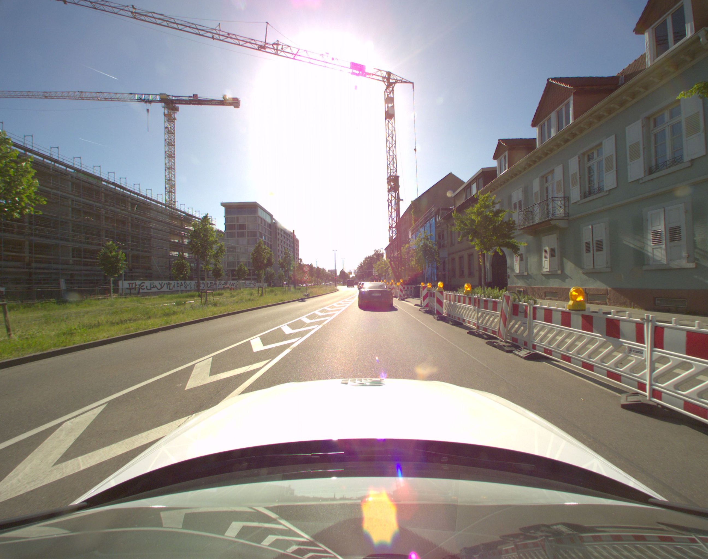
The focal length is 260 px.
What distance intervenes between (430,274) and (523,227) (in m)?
17.2

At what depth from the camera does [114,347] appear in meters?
6.25

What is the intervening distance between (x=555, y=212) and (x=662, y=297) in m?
7.04

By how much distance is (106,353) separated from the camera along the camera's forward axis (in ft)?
19.0

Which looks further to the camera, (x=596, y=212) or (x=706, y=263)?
(x=596, y=212)

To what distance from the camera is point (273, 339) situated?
23.1ft

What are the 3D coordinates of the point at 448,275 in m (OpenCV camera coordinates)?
(10.52, -0.30, 31.31)

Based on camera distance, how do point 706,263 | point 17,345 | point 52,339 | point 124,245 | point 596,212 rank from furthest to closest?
point 124,245
point 596,212
point 706,263
point 52,339
point 17,345

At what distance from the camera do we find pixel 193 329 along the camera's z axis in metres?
8.65

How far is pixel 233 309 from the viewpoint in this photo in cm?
1312

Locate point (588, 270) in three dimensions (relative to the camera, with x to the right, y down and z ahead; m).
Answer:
(10.81, -0.34, 12.47)

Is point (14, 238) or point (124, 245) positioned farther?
point (124, 245)

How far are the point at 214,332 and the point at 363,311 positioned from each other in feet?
23.1

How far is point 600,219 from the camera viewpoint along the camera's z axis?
11.8 meters

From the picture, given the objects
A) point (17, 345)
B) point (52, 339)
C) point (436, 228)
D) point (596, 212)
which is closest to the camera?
point (17, 345)

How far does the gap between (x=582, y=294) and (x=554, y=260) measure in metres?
2.44

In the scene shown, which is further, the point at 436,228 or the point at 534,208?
the point at 436,228

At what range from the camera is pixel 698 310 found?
8516 mm

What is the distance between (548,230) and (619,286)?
4.91m

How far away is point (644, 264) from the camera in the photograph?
10.1 m

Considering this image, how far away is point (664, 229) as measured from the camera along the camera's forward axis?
9352mm

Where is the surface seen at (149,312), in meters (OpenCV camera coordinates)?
(-10.91, 1.77, 13.82)

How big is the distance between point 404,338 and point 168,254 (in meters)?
73.9
